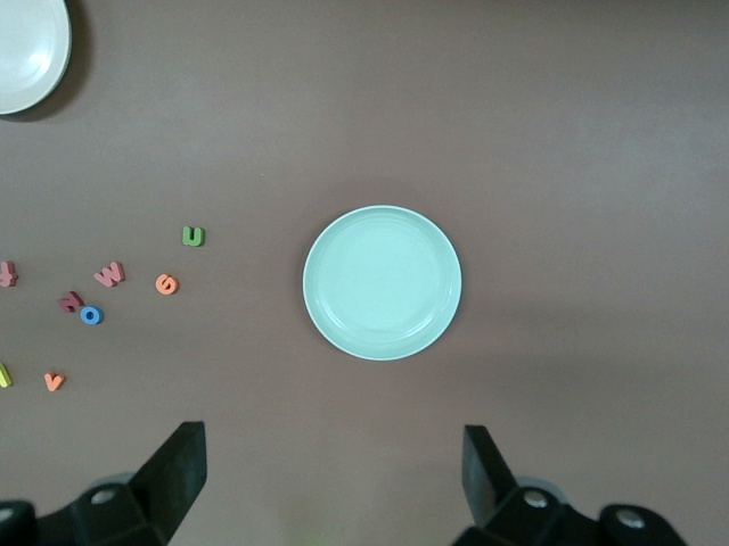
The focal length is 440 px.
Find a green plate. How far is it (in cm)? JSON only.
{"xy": [384, 283], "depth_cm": 57.1}
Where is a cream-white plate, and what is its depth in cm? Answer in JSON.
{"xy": [29, 47], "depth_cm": 51.8}
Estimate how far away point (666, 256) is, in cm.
56.7
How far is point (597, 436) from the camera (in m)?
0.61
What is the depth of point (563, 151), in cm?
54.4
